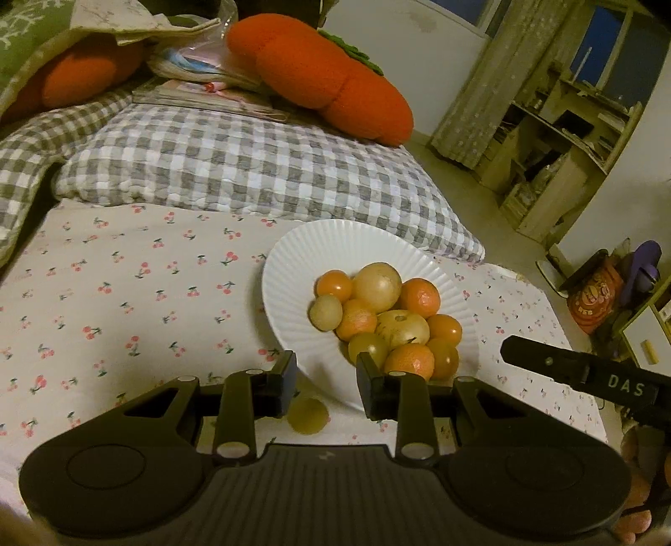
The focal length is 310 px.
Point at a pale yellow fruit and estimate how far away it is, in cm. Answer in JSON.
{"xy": [376, 285], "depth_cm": 27.2}
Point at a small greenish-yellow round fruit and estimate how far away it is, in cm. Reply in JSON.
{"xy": [325, 313], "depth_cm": 24.4}
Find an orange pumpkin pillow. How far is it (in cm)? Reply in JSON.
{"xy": [306, 69], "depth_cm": 34.7}
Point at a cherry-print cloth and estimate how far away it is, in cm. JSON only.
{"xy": [117, 302], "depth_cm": 22.7}
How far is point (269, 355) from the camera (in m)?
0.25
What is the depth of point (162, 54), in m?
0.38
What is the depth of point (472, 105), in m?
1.73
